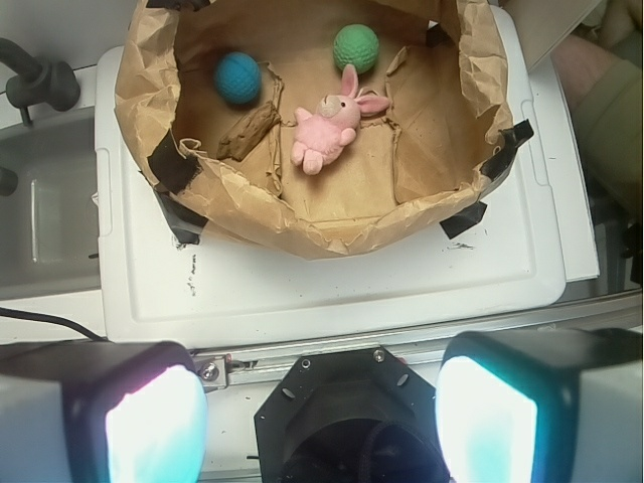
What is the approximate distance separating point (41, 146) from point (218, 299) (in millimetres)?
247

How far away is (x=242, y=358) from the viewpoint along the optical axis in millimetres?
281

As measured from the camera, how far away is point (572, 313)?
284mm

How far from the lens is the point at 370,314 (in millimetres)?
281

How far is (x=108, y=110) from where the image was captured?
0.303 meters

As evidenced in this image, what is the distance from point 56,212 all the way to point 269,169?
217 mm

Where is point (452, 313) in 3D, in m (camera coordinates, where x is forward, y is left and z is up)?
(0.281, -0.125, -0.057)

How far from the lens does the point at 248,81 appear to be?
26.7 cm

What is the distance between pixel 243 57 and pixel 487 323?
0.304m

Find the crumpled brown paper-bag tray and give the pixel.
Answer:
[302,225]

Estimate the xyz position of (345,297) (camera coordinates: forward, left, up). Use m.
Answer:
(0.283, -0.034, -0.043)

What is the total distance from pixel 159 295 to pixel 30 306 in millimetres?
139

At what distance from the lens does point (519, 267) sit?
0.930 feet

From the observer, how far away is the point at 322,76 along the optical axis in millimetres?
299

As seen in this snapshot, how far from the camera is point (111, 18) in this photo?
0.282 metres
